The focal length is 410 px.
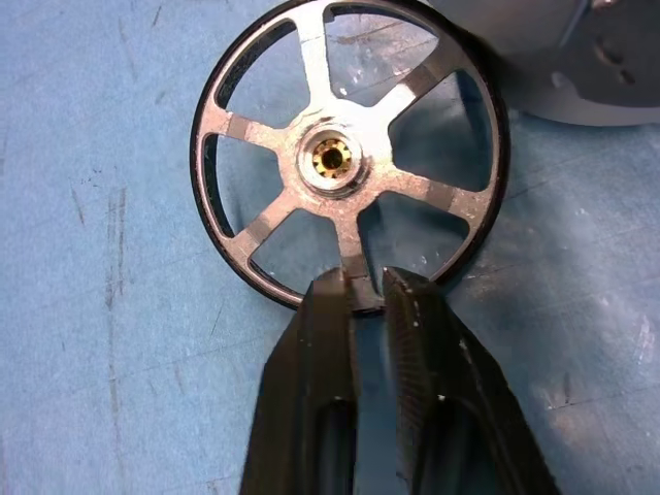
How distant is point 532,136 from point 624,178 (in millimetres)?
26

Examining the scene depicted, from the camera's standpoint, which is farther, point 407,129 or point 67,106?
point 67,106

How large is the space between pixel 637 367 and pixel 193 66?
6.82 inches

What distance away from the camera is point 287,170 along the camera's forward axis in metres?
0.107

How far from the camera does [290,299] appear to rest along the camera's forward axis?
119 mm

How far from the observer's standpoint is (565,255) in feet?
0.350

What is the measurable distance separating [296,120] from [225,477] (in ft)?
0.358

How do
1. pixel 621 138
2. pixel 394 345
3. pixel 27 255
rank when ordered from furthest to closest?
pixel 27 255
pixel 621 138
pixel 394 345

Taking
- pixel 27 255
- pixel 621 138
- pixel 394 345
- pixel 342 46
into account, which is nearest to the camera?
pixel 394 345

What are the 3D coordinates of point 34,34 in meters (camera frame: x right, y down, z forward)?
(-0.140, -0.102, 0.187)

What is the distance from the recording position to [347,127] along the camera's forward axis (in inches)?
4.03

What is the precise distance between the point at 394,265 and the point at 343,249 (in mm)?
17

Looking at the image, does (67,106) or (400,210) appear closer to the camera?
(400,210)

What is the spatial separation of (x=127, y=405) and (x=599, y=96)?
0.165m

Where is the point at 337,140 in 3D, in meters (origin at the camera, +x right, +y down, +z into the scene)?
(0.002, -0.028, 0.104)

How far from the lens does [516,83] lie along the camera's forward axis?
99 millimetres

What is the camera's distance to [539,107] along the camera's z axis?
10.5 cm

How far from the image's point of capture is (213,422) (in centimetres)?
12.9

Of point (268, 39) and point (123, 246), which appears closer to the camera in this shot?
point (268, 39)

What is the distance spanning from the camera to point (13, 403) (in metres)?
0.154

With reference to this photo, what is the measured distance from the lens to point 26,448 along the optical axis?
14.9 centimetres

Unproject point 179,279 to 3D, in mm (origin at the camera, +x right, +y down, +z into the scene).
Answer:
(-53, 10, 141)

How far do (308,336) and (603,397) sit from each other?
80 millimetres
